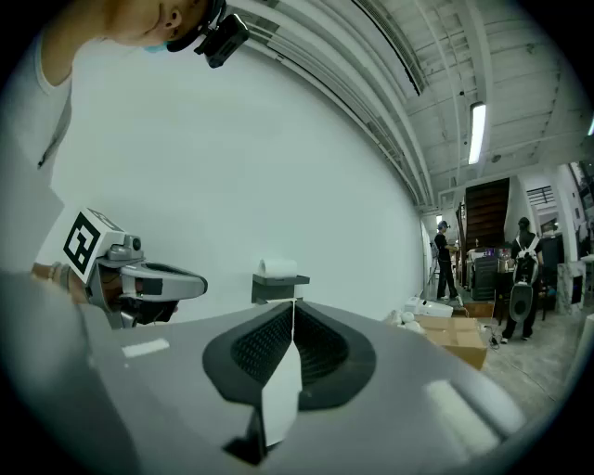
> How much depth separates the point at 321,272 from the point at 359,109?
by 546 mm
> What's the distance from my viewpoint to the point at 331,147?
Approximately 727 mm.
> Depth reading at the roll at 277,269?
It's 415 mm away.
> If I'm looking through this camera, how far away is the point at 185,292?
Around 129 mm.
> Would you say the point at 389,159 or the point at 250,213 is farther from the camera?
That's the point at 389,159.
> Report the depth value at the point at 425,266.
That's 2136 mm.
